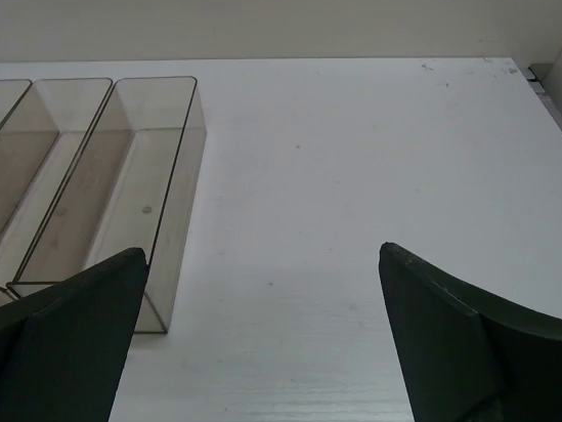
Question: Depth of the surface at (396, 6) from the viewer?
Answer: That's 44.6 centimetres.

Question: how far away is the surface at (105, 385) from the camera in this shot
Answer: Estimated at 11.5 centimetres.

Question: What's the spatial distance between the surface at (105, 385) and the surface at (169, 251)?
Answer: Straight line: 16.6 centimetres.

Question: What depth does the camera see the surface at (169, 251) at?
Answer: About 27.7 centimetres.

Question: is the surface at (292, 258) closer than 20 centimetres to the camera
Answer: No.

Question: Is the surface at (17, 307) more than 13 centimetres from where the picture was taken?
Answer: No.

